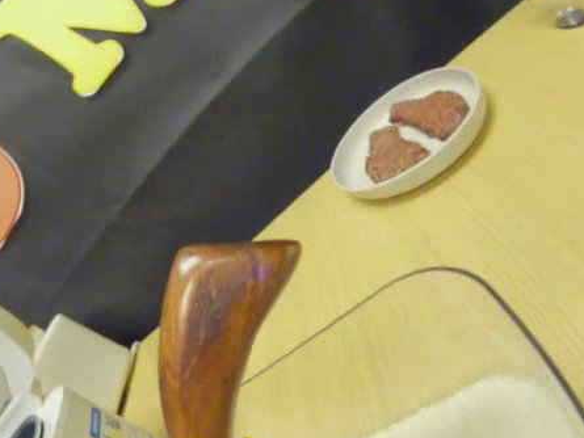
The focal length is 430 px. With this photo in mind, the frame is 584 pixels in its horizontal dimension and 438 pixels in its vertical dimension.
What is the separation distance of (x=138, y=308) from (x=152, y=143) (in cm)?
35.0

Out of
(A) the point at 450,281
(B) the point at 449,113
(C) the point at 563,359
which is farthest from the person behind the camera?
(B) the point at 449,113

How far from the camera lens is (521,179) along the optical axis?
31.5 cm

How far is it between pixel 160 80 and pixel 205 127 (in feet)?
0.367

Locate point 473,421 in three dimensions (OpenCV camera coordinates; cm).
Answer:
(10.9, 12.1, 19.7)

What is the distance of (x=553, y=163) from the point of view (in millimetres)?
294

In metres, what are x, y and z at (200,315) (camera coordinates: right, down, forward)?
(-0.019, 0.022, 0.083)

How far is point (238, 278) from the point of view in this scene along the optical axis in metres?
0.085

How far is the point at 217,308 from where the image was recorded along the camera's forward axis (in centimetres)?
8.4

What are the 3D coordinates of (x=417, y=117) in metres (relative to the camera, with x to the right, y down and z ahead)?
(0.155, -0.141, 0.483)

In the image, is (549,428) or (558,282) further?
(558,282)

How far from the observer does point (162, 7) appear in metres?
0.559

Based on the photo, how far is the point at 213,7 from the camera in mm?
564

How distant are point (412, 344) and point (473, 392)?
2.95 inches

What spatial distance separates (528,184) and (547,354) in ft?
0.542

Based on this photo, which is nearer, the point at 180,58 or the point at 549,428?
the point at 549,428

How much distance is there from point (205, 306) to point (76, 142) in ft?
2.140

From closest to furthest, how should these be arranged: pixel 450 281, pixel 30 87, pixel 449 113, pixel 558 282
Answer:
pixel 558 282, pixel 450 281, pixel 449 113, pixel 30 87

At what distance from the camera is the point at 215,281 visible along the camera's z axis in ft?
0.276

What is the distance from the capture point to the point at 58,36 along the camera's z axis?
0.552 m

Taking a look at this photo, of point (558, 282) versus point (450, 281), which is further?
point (450, 281)

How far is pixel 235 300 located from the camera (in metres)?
0.085

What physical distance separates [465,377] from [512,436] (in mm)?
59
